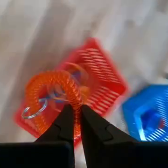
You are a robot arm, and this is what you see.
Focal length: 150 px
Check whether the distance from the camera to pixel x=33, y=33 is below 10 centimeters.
no
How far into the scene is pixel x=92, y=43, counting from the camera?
22.0 centimeters
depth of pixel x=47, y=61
23.8 centimeters
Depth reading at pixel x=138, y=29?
30.9 centimeters
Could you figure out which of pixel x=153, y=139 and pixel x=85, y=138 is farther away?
pixel x=153, y=139
